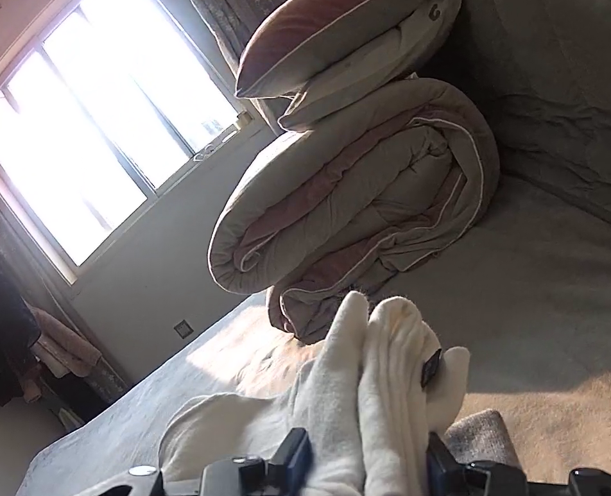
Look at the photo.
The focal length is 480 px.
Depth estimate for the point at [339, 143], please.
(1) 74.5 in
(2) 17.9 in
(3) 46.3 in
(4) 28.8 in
(4) 28.8 in
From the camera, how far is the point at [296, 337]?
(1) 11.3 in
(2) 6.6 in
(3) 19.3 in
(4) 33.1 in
(4) 33.1 in
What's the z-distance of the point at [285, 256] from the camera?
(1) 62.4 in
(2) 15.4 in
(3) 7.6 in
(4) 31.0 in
(4) 31.0 in
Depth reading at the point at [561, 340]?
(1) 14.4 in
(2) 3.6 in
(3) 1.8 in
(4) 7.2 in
(1) 14.4 in
